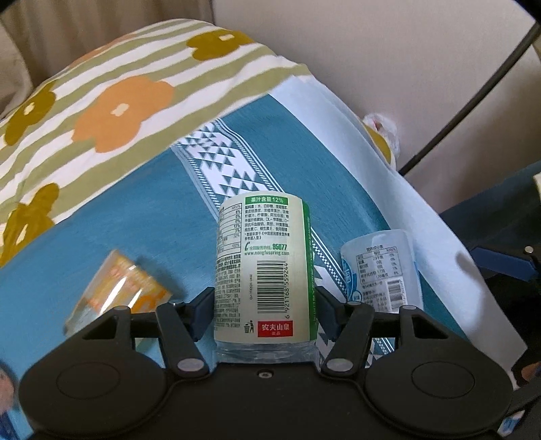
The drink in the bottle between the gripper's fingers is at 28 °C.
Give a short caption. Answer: Gripper around a labelled bottle
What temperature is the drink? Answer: The drink is at 28 °C.
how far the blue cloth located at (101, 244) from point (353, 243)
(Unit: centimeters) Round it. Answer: 22 cm
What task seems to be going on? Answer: The gripper seems to be picking up or placing a bottle.
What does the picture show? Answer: A black gripper is around a drink bottle with a white and green label, above a table with a patterned blue cloth and other containers.
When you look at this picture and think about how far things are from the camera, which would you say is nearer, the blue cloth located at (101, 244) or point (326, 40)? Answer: the blue cloth located at (101, 244)
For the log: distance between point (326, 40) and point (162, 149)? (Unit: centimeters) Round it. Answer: 59 cm
